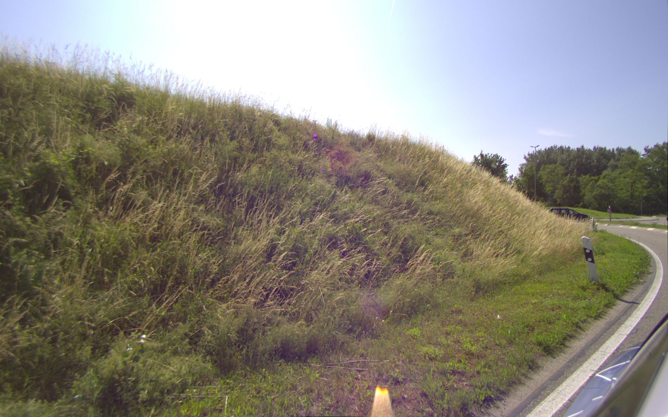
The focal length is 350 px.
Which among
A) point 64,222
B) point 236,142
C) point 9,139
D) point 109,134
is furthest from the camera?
point 236,142

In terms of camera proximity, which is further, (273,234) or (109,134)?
(109,134)

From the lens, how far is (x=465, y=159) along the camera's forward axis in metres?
19.9

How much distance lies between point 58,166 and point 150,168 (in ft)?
5.61

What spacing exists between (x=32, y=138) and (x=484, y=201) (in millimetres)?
13779

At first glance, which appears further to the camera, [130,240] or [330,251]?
[330,251]

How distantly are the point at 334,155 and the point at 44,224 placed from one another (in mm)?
7939

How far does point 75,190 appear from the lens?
5.26 meters

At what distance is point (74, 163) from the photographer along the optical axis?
18.0 ft

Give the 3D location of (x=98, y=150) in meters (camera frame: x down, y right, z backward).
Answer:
(-0.76, -3.39, -5.08)

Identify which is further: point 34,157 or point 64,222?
point 34,157

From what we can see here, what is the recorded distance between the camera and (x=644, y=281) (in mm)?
7236

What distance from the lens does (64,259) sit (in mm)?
4043

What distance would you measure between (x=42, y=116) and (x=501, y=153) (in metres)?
62.3

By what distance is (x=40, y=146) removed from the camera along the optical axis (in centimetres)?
545

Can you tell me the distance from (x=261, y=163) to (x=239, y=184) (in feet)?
5.13

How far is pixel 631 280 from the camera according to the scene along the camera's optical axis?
697 cm

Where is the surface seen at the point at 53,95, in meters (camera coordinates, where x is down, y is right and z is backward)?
(-1.74, -4.54, -5.68)

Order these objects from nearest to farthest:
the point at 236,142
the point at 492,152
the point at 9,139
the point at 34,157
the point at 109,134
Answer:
the point at 34,157
the point at 9,139
the point at 109,134
the point at 236,142
the point at 492,152

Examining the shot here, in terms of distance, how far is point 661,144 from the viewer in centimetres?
6904

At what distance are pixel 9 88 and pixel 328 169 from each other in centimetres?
669

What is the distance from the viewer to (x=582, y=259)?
439 inches

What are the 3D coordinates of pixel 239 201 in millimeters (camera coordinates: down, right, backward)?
(-53, -1774, -6829)
